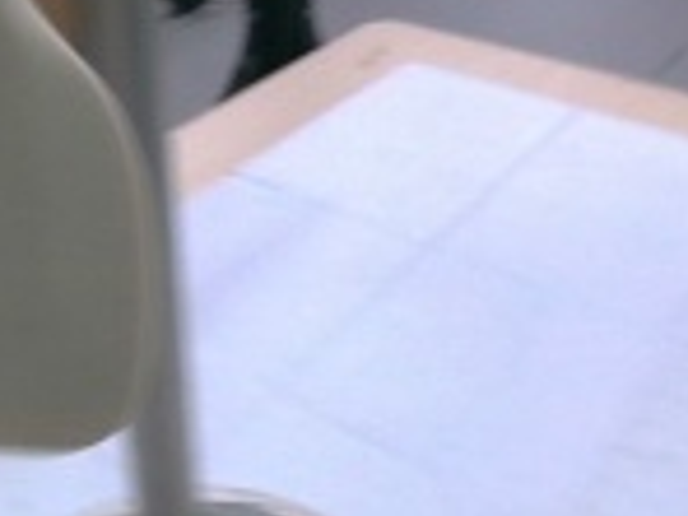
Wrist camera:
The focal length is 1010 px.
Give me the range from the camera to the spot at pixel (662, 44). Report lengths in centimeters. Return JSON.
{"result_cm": 245}
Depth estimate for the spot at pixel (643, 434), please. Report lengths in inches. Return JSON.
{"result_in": 16}
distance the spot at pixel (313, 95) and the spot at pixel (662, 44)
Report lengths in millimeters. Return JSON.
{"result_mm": 1993}
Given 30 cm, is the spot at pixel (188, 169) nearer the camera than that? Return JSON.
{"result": false}
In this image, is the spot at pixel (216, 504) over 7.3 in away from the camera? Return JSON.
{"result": true}
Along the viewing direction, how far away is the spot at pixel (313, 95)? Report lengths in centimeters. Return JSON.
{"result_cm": 67}
